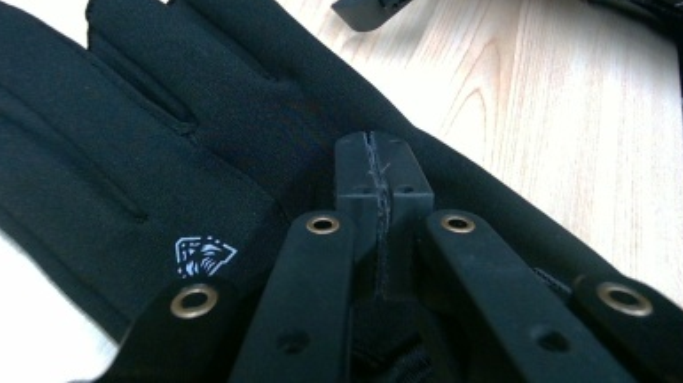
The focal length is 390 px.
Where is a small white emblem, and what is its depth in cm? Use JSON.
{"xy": [204, 256], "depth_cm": 11.7}
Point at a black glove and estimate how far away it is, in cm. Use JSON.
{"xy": [142, 126], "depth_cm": 13.9}
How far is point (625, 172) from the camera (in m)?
0.192
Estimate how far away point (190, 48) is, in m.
0.156
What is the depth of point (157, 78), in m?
0.151
